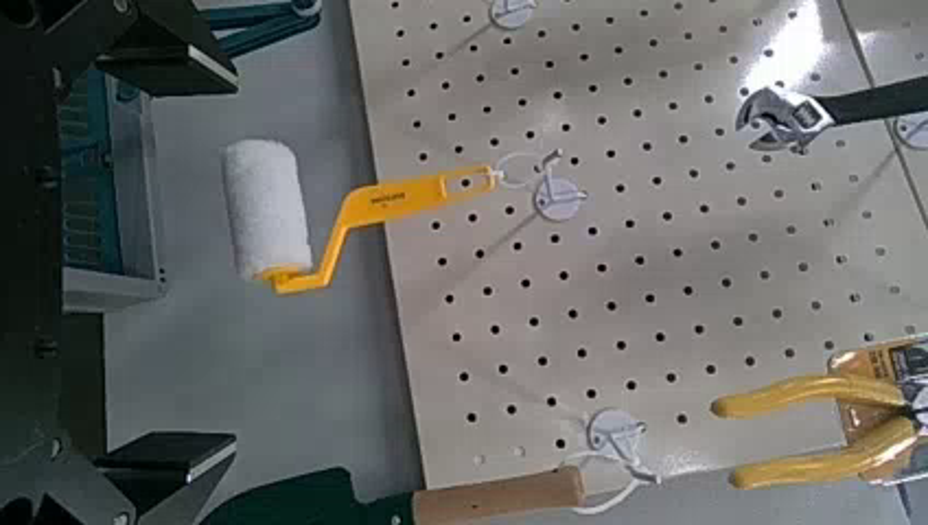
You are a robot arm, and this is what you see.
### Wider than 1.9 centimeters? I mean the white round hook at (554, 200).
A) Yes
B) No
A

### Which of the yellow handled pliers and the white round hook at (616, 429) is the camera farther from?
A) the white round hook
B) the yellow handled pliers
A

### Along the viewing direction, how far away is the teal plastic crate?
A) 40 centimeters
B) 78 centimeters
A

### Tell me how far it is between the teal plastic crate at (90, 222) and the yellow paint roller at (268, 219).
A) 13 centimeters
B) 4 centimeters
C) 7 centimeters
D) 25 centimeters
D

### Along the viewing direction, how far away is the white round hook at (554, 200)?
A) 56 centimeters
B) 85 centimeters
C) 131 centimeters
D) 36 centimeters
D

